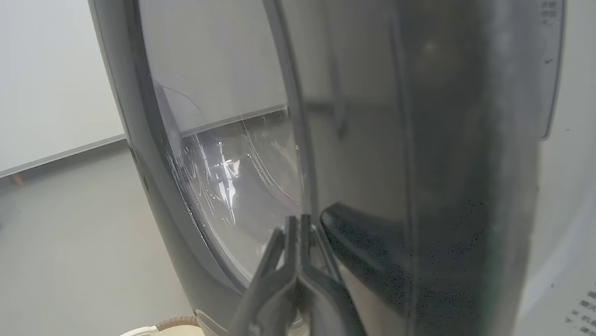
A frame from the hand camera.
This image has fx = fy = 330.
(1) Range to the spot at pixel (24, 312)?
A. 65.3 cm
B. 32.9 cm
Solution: A. 65.3 cm
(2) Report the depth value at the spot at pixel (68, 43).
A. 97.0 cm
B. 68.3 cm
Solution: A. 97.0 cm
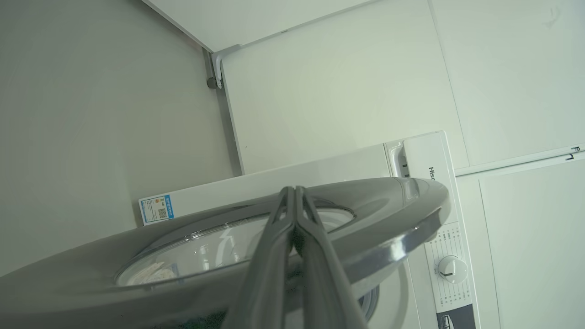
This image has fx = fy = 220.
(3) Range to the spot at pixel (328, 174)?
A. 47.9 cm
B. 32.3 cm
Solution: A. 47.9 cm
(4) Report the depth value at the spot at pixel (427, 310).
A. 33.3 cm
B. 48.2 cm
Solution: B. 48.2 cm
